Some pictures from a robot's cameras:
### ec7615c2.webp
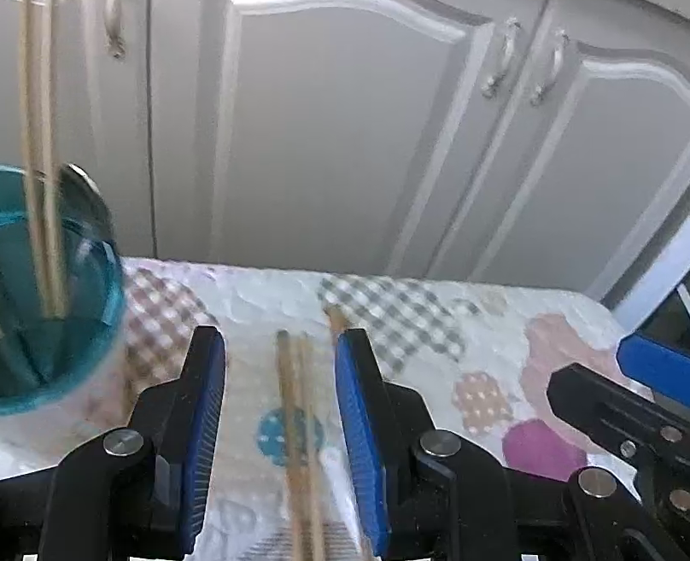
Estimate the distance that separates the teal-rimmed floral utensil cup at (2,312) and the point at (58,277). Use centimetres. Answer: 3.9
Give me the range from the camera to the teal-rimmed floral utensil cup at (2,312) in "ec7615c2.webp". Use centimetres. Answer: 23.9
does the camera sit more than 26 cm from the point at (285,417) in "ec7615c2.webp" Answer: yes
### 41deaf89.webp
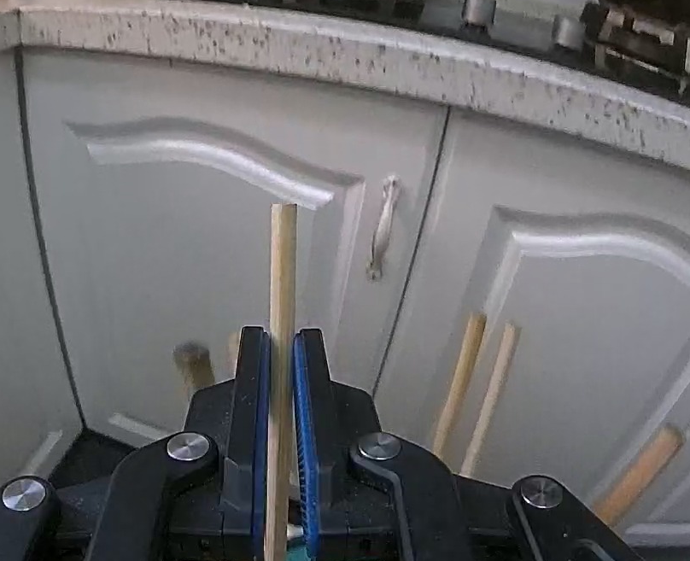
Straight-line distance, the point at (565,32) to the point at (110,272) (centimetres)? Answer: 59.2
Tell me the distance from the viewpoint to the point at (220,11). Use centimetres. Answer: 42.0
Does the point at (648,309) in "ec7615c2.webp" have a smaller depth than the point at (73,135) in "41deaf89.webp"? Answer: no
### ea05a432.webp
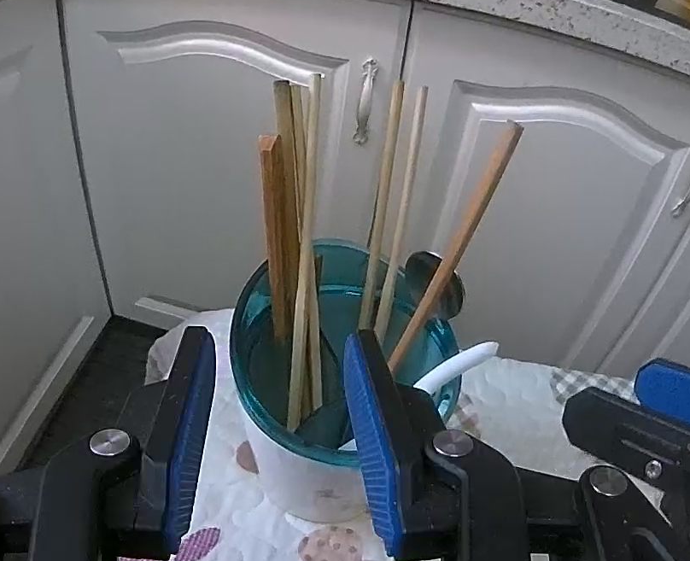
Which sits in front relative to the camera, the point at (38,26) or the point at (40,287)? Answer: point at (38,26)
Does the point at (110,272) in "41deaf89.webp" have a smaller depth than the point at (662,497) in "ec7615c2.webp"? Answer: no
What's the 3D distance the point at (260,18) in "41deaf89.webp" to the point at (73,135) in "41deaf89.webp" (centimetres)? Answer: 25.4
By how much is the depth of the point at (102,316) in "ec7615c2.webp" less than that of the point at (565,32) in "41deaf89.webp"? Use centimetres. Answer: 23.8
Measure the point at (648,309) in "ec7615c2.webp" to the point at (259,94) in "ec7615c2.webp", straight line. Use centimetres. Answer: 87.3
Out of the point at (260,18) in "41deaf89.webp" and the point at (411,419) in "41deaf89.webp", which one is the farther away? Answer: point at (411,419) in "41deaf89.webp"
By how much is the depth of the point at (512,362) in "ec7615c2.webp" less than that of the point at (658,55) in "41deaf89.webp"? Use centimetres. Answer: 18.7
